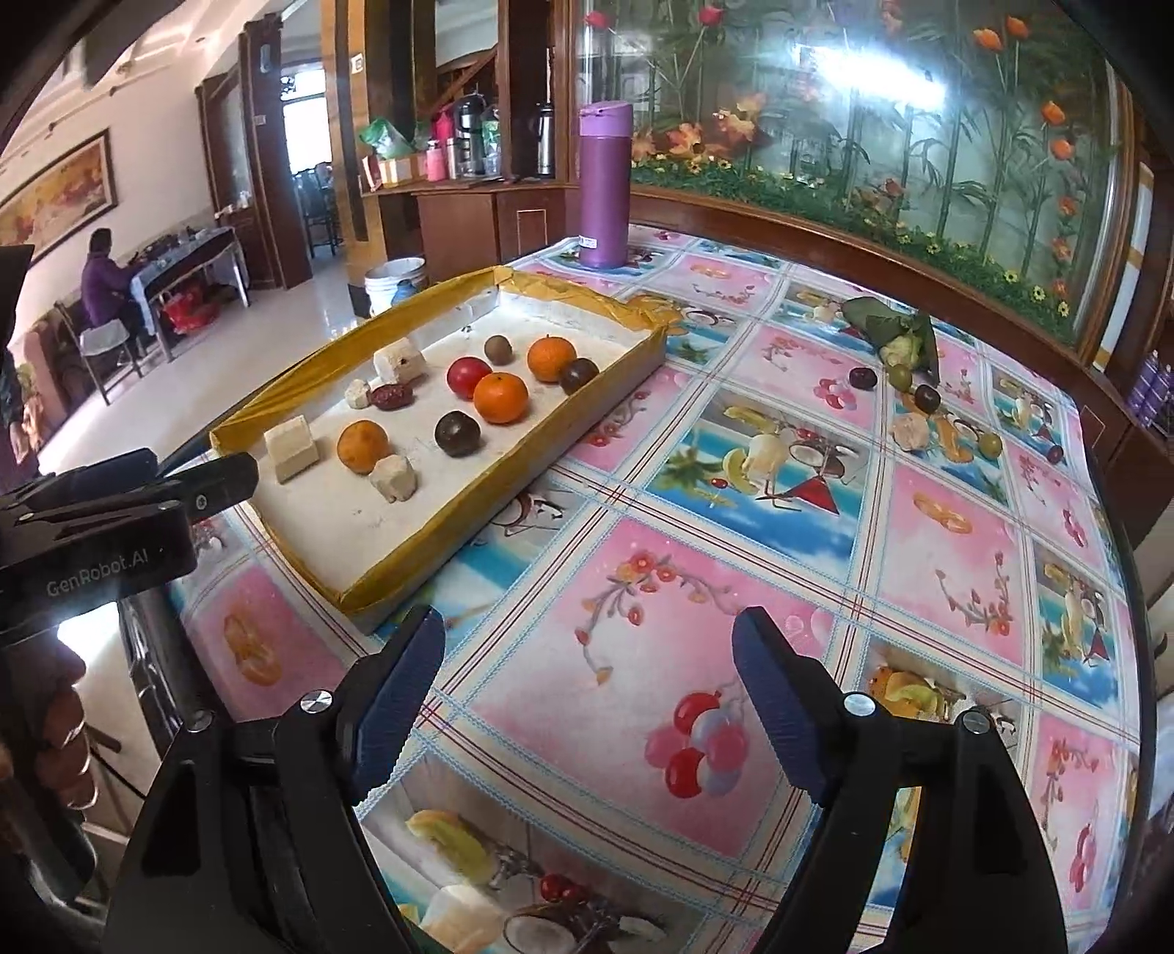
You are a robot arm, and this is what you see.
> For grasp planning: is the width of the orange located at column 499, row 395 less than 60 millimetres? True or false?
True.
> With respect to the round brown fruit located at column 458, row 435, what is the relative position of the orange located at column 499, row 395 along the camera's left/right, up/down and forward/back axes? (Unit: millimetres)
20 millimetres to the right, 27 millimetres up, 18 millimetres forward.
